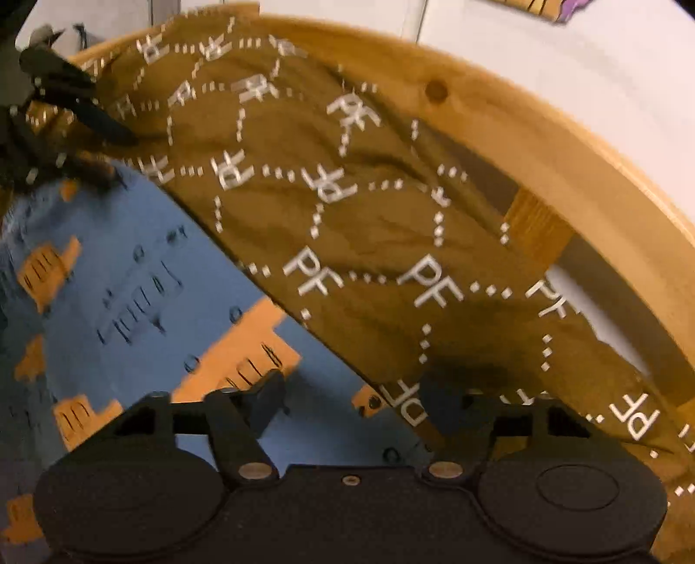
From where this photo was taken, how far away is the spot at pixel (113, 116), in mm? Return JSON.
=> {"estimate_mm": 199}
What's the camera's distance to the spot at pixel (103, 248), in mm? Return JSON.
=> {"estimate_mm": 172}
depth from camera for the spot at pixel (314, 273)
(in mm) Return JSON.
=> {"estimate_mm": 179}
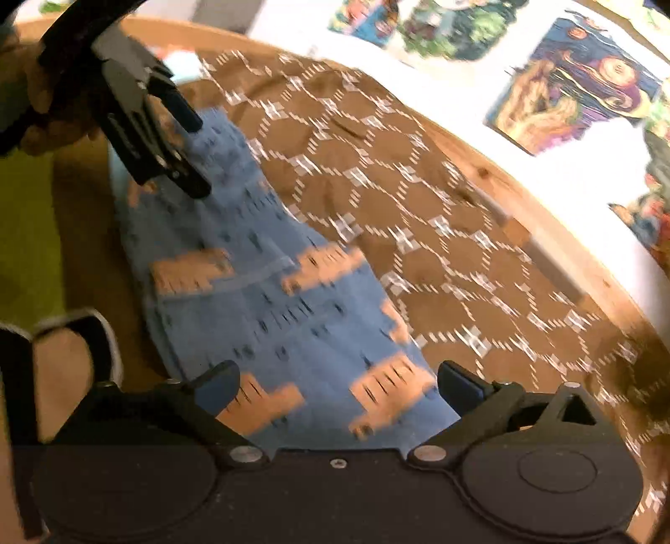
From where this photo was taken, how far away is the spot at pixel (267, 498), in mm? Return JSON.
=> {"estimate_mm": 42}
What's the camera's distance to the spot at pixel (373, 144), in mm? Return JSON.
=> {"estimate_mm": 440}
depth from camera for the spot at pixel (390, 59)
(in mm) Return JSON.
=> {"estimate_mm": 591}
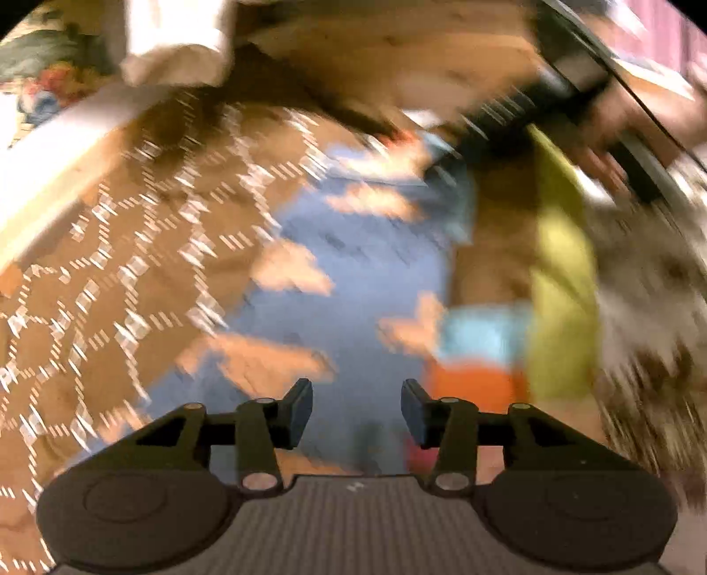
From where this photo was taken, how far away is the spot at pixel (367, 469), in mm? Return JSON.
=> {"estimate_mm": 175}
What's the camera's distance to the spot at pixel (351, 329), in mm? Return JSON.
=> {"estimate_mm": 237}
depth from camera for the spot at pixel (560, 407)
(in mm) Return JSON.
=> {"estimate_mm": 182}
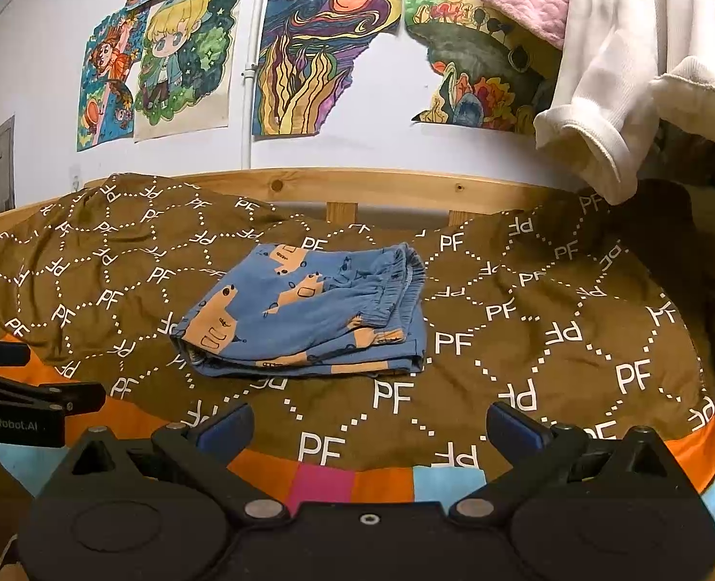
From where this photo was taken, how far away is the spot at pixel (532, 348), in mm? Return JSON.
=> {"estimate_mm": 266}
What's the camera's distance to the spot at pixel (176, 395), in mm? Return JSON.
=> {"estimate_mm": 272}
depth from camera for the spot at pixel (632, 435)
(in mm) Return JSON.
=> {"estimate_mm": 68}
